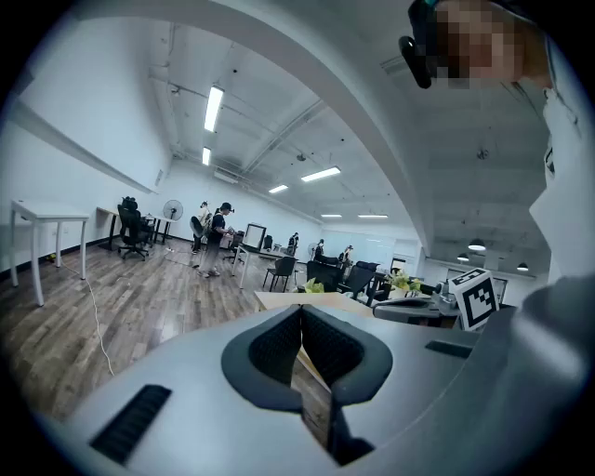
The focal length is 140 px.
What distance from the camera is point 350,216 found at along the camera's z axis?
6.069 meters

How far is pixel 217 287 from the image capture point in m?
2.143

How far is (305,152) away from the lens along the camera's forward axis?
3477 mm

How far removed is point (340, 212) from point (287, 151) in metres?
3.762

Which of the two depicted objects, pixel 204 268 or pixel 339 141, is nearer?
pixel 204 268

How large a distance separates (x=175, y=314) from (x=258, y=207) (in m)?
4.829

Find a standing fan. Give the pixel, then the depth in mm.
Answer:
[174, 211], 3800 mm

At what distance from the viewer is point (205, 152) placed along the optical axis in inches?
113.80

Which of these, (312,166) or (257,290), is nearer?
(257,290)

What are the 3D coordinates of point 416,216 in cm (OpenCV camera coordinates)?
(231.8, -40.9, 227.2)

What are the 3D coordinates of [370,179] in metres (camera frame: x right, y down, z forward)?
(2.262, -1.801, 3.982)

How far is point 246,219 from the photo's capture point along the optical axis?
529.1cm

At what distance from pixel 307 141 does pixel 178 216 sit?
4.633m

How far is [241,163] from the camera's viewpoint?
4.442 metres

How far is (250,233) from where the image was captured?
262.8 cm

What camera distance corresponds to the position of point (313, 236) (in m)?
6.580

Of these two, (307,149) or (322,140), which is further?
(307,149)

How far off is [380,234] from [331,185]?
2.790 m
